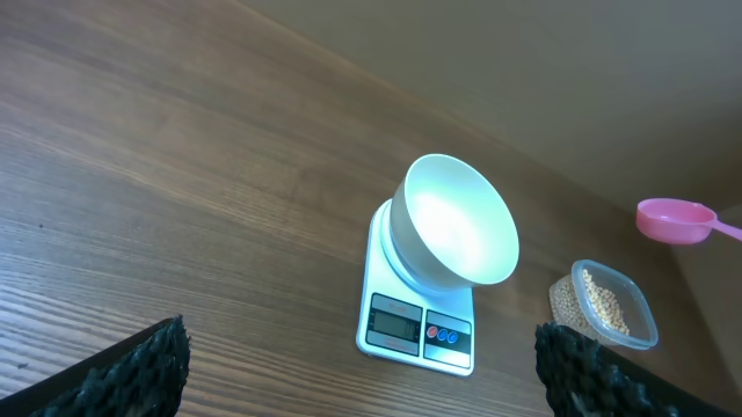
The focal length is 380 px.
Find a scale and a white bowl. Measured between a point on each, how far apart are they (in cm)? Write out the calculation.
Scale: pixel (415, 320), depth ≈ 42.3 cm
White bowl: pixel (452, 226), depth ≈ 50.1 cm
Gap in the image plane ≈ 11.8 cm
Depth gap = 50.1 − 42.3 = 7.8 cm
Straight-line distance = √(gap in the image plane² + depth gap²) = √(11.8² + 7.8²) = 14.1 cm
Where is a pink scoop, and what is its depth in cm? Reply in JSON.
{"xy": [676, 221], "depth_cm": 42.4}
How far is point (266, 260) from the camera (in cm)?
39.1
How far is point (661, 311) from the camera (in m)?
0.760
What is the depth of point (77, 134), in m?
0.359
